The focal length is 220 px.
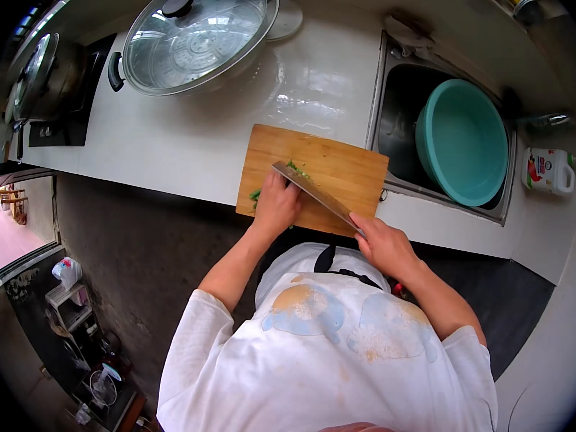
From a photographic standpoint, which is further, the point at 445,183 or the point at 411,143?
the point at 411,143

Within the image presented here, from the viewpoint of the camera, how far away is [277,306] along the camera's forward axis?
10.33 inches

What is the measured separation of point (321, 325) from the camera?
22.9 cm

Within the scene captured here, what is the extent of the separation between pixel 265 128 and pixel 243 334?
37.8 centimetres

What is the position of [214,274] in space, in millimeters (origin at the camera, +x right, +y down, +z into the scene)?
(-135, 107, 380)

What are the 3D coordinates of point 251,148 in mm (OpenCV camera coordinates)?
(-79, -143, 450)

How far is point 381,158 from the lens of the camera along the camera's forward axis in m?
0.450

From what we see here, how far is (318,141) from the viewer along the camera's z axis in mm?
444

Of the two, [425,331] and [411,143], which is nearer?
[425,331]

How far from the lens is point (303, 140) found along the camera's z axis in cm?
44.2

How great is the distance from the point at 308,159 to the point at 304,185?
0.248 ft

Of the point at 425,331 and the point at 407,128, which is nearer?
the point at 425,331

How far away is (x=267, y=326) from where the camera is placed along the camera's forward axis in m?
0.236

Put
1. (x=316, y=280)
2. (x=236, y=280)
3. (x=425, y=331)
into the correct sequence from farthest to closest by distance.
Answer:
1. (x=236, y=280)
2. (x=316, y=280)
3. (x=425, y=331)

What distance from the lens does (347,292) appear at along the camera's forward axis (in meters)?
0.283

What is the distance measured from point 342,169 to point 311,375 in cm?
39.3

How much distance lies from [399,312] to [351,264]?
0.564ft

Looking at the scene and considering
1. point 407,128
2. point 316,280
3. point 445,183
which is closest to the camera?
point 316,280

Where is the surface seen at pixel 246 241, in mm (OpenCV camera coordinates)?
(-77, 47, 401)

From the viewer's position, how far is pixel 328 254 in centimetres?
38.9

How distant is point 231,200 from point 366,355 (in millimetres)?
396

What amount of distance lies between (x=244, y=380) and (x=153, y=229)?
4.614 feet

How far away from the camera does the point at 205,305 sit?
30.2 cm
